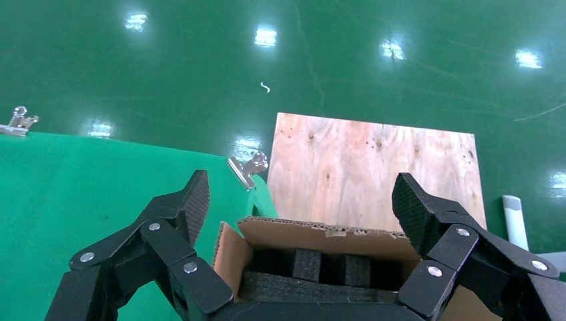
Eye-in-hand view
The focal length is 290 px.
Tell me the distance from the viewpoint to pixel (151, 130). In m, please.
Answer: about 0.61 m
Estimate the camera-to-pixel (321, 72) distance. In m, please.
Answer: about 0.64 m
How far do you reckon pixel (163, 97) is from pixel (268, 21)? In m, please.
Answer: about 0.30 m
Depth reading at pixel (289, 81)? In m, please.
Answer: about 0.63 m
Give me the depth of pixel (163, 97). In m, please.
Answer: about 0.63 m
